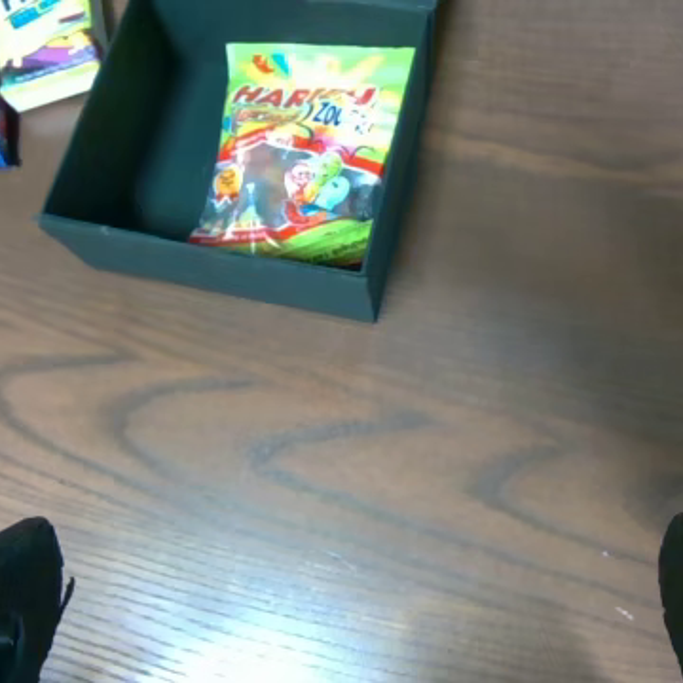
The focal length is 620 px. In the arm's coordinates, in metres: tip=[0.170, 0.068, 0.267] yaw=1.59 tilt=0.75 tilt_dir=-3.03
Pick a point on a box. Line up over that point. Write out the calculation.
Box: pixel (131, 183)
Where the gripper would land: (395, 547)
Error right in the picture: about -0.184 m
Error up in the picture: about 0.246 m
Picture right, in the arm's axes = (cos(yaw), sin(yaw)) = (cos(1.59), sin(1.59)) = (-0.019, 1.000)
Picture up, in the arm's axes = (-sin(yaw), cos(yaw)) = (-1.000, -0.019)
Move = error right * picture right + error up * picture up = -0.184 * (-0.019, 1.000) + 0.246 * (-1.000, -0.019) = (-0.243, -0.189) m
Goal = tip + move = (0.170, 0.068) + (-0.243, -0.189) = (-0.073, -0.121) m
Distance to move = sqrt((-0.243)^2 + (-0.189)^2) = 0.308 m
Lined up to begin with (within 0.02 m)? 0.308 >= 0.02, so no
